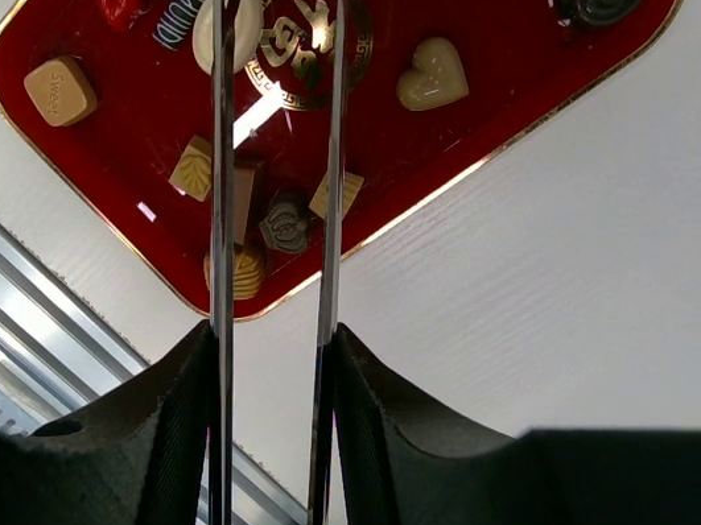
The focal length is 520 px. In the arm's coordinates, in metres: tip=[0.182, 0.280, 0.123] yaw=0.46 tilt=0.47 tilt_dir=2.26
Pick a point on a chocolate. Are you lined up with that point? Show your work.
Chocolate: pixel (284, 228)
Where the gripper would land: (298, 227)
Gap right in the image ≈ -0.006 m
Gap up in the image ≈ -0.001 m
Image right, in the arm's axes = (cos(yaw), sin(yaw)) = (cos(0.46), sin(0.46)) = (0.896, 0.444)
Image up, in the arm's axes = (-sin(yaw), cos(yaw)) = (-0.444, 0.896)
Move = gap right · image right + gap up · image up = -0.006 · (0.896, 0.444) + (-0.001) · (-0.444, 0.896) = (-0.005, -0.004) m
New position = tip + move = (0.182, 0.280) + (-0.005, -0.004) = (0.177, 0.276) m
Length of the move = √((-0.005)² + (-0.004)²) = 0.006 m
Lined up (within 0.02 m)? 0.006 < 0.02, so yes
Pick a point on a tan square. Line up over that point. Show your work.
Tan square: pixel (58, 87)
Where the gripper would land: (298, 227)
Gap right in the image ≈ -0.105 m
Gap up in the image ≈ 0.058 m
Image right, in the arm's axes = (cos(yaw), sin(yaw)) = (cos(0.46), sin(0.46)) = (0.896, 0.444)
Image up, in the arm's axes = (-sin(yaw), cos(yaw)) = (-0.444, 0.896)
Move = gap right · image right + gap up · image up = -0.105 · (0.896, 0.444) + 0.058 · (-0.444, 0.896) = (-0.120, 0.005) m
New position = tip + move = (0.182, 0.280) + (-0.120, 0.005) = (0.062, 0.285) m
Length of the move = √((-0.120)² + 0.005²) = 0.120 m
Lined up to begin with (within 0.02 m)? 0.120 ≥ 0.02, so no
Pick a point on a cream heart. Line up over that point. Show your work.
Cream heart: pixel (433, 83)
Where the gripper would land: (298, 227)
Gap right in the image ≈ 0.053 m
Gap up in the image ≈ 0.061 m
Image right, in the arm's axes = (cos(yaw), sin(yaw)) = (cos(0.46), sin(0.46)) = (0.896, 0.444)
Image up, in the arm's axes = (-sin(yaw), cos(yaw)) = (-0.444, 0.896)
Move = gap right · image right + gap up · image up = 0.053 · (0.896, 0.444) + 0.061 · (-0.444, 0.896) = (0.020, 0.078) m
New position = tip + move = (0.182, 0.280) + (0.020, 0.078) = (0.202, 0.358) m
Length of the move = √(0.020² + 0.078²) = 0.081 m
Lined up to begin with (within 0.02 m)? 0.081 ≥ 0.02, so no
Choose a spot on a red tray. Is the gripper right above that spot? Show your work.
Red tray: pixel (527, 63)
Where the gripper would land: (298, 227)
Gap right in the image ≈ 0.090 m
Gap up in the image ≈ 0.069 m
Image right, in the arm's axes = (cos(yaw), sin(yaw)) = (cos(0.46), sin(0.46)) = (0.896, 0.444)
Image up, in the arm's axes = (-sin(yaw), cos(yaw)) = (-0.444, 0.896)
Move = gap right · image right + gap up · image up = 0.090 · (0.896, 0.444) + 0.069 · (-0.444, 0.896) = (0.050, 0.102) m
New position = tip + move = (0.182, 0.280) + (0.050, 0.102) = (0.232, 0.382) m
Length of the move = √(0.050² + 0.102²) = 0.114 m
Lined up (within 0.02 m)? 0.114 ≥ 0.02, so no
